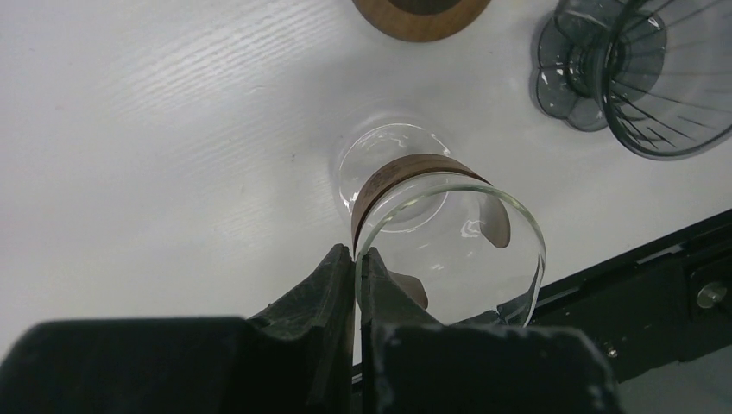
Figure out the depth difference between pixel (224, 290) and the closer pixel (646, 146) 82 mm.
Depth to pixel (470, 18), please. 233 mm.
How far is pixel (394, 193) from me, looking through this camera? 154 mm.
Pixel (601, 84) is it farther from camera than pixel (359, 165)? No.
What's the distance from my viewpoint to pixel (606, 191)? 306 mm.
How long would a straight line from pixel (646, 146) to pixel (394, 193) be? 160 mm.
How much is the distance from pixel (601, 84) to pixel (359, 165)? 153 mm.
